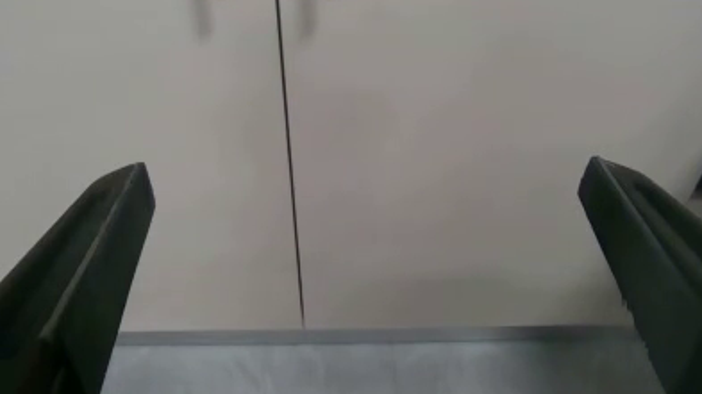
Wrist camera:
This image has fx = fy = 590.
Query: Please report how much more distance separates the camera from the point at (418, 309) than from the point at (297, 234). In millimeters, please. Number only.
Result: 104
Query: Which is further into the scene, the point at (283, 15) or the point at (288, 341)?
Result: point at (288, 341)
Query: Which has the lower depth value, the cabinet doors at (472, 91) or the point at (179, 298)?
Result: cabinet doors at (472, 91)
Query: Estimate the distance from the camera to the point at (554, 79). In millimeters, please. Number only.
Result: 493
Query: Tell me how far it is between the point at (554, 79) and the point at (283, 15). In millimeters, please. Number only.
Result: 231
Query: Please compute the straight-line distance between the cabinet doors at (472, 91) and the point at (499, 116). In millimeters, please. Number only.
Result: 38
